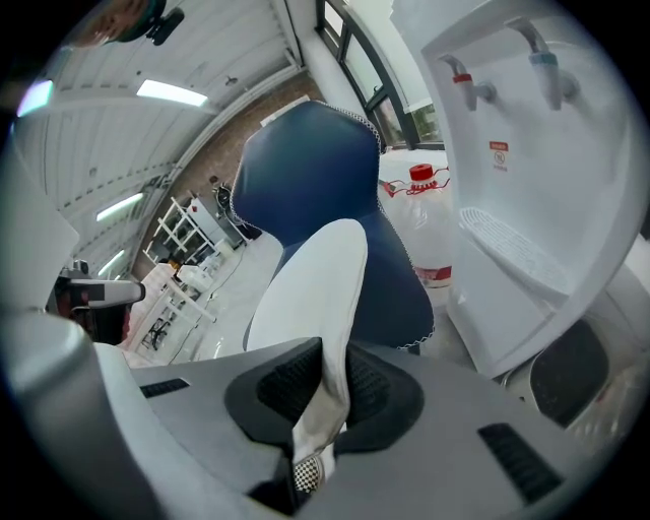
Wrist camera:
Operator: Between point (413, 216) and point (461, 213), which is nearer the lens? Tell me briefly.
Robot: Going with point (461, 213).
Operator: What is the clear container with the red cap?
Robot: It is a large plastic bottle.
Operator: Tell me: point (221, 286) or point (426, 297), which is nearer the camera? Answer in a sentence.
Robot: The closer one is point (426, 297).
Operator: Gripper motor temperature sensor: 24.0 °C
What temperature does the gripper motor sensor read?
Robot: 24.0 °C
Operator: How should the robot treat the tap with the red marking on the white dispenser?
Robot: Avoid pressing it; the water may be hot.
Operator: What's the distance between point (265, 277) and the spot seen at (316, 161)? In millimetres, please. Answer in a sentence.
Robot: I'd say 1484 millimetres.
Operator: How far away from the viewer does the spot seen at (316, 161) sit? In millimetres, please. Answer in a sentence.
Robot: The spot seen at (316, 161) sits about 364 millimetres away.
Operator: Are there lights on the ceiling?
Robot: Yes, several.
